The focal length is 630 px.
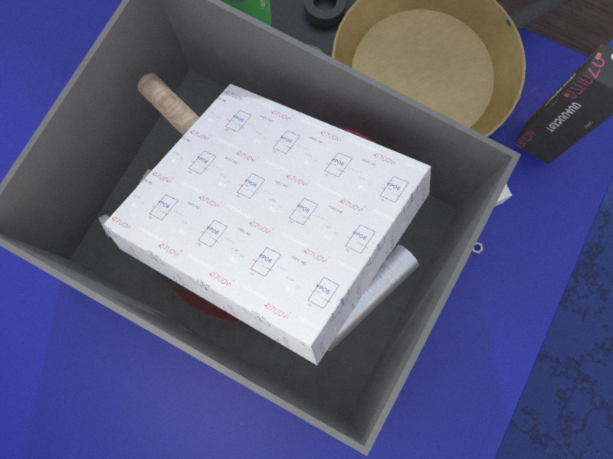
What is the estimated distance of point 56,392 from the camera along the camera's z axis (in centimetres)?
74.8

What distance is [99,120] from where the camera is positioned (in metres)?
0.666

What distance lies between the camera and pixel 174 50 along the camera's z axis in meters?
0.750

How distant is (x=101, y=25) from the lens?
0.837 meters

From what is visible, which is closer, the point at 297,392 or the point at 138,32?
the point at 138,32

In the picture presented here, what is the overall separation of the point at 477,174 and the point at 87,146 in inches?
16.24

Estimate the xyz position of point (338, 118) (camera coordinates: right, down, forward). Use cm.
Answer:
(3.6, -12.5, 71.2)

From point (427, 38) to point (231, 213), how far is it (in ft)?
1.401

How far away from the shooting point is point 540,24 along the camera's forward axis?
4.096 ft

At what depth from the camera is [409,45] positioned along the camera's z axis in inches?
32.53

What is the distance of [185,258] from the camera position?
536mm

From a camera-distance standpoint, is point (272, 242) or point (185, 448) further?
point (185, 448)

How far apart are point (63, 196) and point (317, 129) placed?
0.955 feet

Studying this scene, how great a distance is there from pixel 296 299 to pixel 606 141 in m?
0.525

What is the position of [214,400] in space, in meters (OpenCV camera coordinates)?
(-0.109, 0.203, 0.747)

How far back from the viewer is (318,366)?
75.0 centimetres

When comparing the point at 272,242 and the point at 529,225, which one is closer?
the point at 272,242
